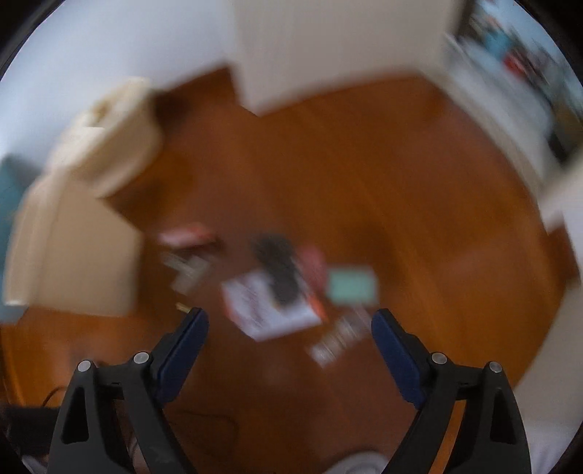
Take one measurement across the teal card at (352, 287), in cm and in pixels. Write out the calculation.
True size ≈ 6.9 cm
Opposite edges: (352, 266), (352, 307)
Apparent size = 307 - 266 = 41 px
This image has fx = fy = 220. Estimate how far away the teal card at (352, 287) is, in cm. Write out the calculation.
Distance = focal length × true size / apparent size = 220 × 6.9 / 41 = 37.0 cm
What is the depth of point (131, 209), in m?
0.44
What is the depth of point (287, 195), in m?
0.42
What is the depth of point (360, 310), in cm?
34.9
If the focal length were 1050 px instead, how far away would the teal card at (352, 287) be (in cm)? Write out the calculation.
Distance = focal length × true size / apparent size = 1050 × 6.9 / 41 = 176.7 cm
